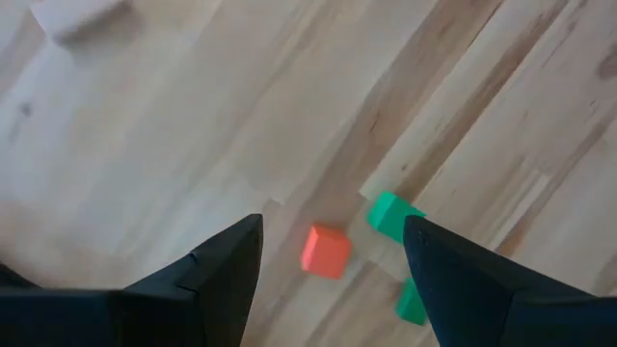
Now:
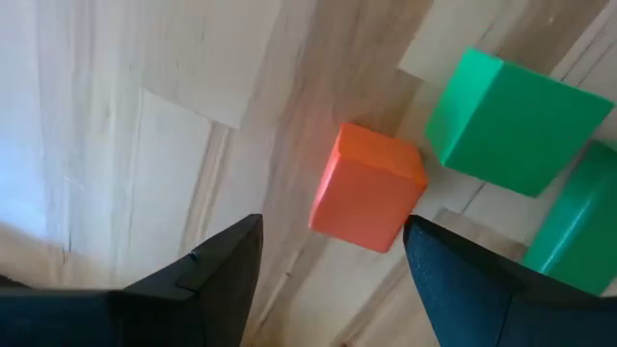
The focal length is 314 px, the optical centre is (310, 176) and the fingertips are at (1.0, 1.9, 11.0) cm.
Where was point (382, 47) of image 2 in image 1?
[353, 182]
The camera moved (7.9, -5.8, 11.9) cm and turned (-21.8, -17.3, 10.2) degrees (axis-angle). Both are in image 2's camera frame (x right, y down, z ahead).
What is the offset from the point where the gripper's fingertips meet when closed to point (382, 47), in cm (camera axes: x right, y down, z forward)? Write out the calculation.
Match in image 1: (353, 182)
Lens distortion: small
With the camera's turn undone = (353, 182) rotated by (21.8, 17.3, -10.2) degrees = (454, 32)
Parallax in x = 454 - 382 = 72 px
Pixels from centre = 454 - 310 = 144 px
Depth = (focal length * move right - pixels from centre * move ahead) / parallax = (314 * 7.9 - 144 * 11.9) / 72 = (2480.6 - 1713.6) / 72 = 767 / 72 = 10.7 cm
Right of the camera = (x - centre x) * depth / focal length = (382 - 310) * 10.7 / 314 = 2.5 cm
Down from the camera = (y - centre y) * depth / focal length = (47 - 176) * 10.7 / 314 = -4.4 cm
Offset = (right, down, depth) - fingertips = (2.5, -4.4, 10.7) - (1.0, 1.9, 11.0) = (1.5, -6.3, -0.3) cm
Would closing now pinch that exact spot? no
